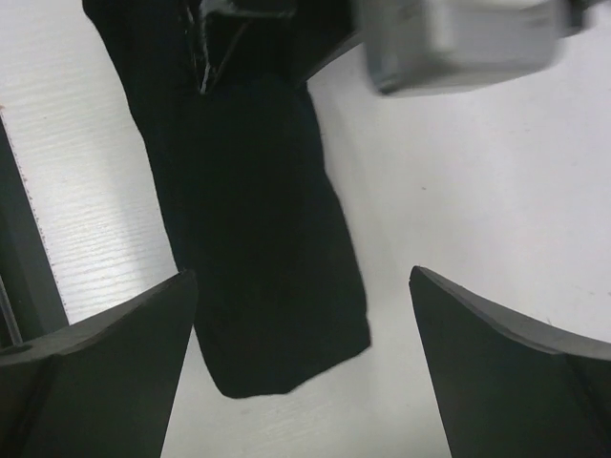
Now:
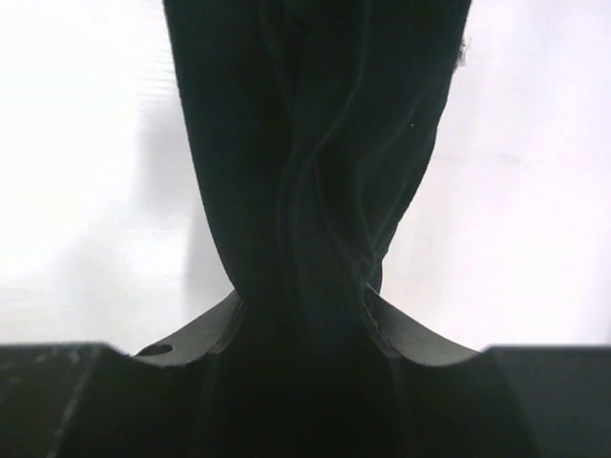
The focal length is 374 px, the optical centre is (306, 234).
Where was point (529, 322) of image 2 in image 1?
out of view
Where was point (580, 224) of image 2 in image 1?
out of view
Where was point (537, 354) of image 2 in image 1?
on the gripper
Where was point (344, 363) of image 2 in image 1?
moved
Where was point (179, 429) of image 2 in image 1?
on the gripper
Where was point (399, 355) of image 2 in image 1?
on the gripper
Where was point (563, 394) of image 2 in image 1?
on the gripper
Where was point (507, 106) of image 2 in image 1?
out of view
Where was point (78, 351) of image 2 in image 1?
on the gripper
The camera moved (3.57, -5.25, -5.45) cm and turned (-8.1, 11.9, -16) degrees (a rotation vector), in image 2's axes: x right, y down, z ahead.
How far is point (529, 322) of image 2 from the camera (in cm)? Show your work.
Match in image 1: out of view, so can't triangulate
Depth by eye ≈ 47.4 cm
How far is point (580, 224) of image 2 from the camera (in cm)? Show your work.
Match in image 1: out of view, so can't triangulate
Depth by eye ≈ 45.4 cm
